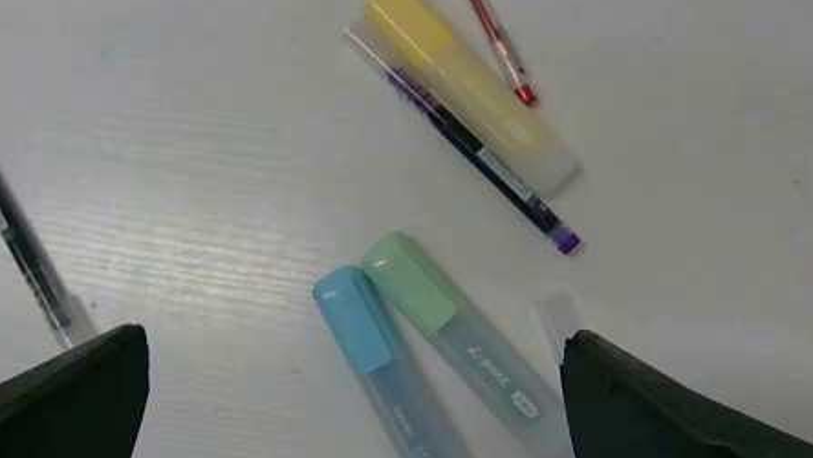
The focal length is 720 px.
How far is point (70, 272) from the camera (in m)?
0.331
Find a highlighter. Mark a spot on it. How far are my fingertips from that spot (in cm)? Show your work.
Where the fingertips would meet: pixel (352, 343), depth ≈ 14.9 cm
Highlighter: pixel (434, 54), depth ≈ 31.0 cm
Forward = object depth − fingertip depth = 31.0 − 14.9 = 16.1 cm
Right of the fingertips ≈ 2.9 cm
Down from the fingertips ≈ -10.4 cm
Straight-line distance = √(forward² + right² + down²) = √(16.1² + 2.9² + (-10.4)²) = 19.4 cm
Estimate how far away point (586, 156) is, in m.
0.315
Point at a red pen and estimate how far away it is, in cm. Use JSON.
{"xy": [504, 50], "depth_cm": 32.0}
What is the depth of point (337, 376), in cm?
31.5
